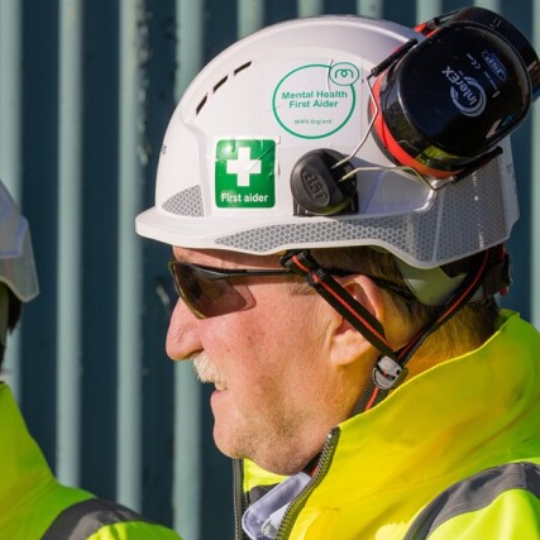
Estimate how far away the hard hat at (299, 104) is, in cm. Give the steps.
Opposite edges: (134, 219), (516, 217)
Actual size ≈ 28.7 cm
Size in the image = sqrt((516 - 134)^2 + (219 - 217)^2) = 382 px
Focal length ≈ 3760 px
Distance = focal length * actual size / size in the image = 3760 * 28.7 / 382 = 282.5 cm
